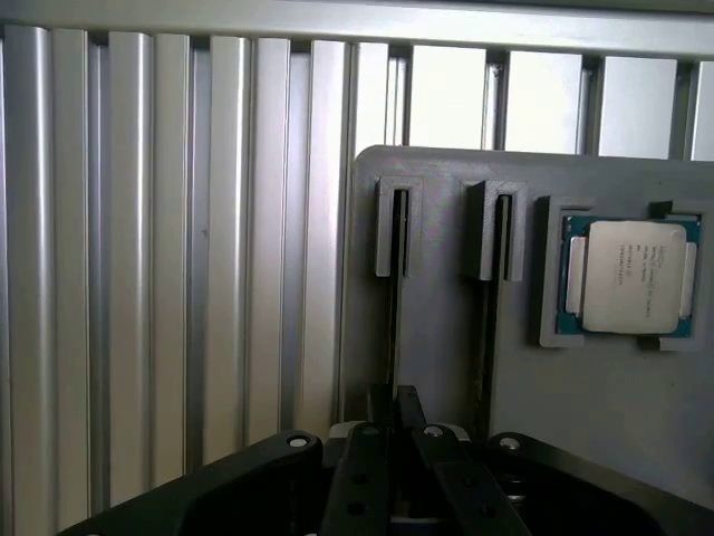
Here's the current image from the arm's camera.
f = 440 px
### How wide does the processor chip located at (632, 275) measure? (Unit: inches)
1.5 inches

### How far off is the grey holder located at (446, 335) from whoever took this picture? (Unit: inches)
6.9 inches

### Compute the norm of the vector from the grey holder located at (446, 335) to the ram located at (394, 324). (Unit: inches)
1.0 inches

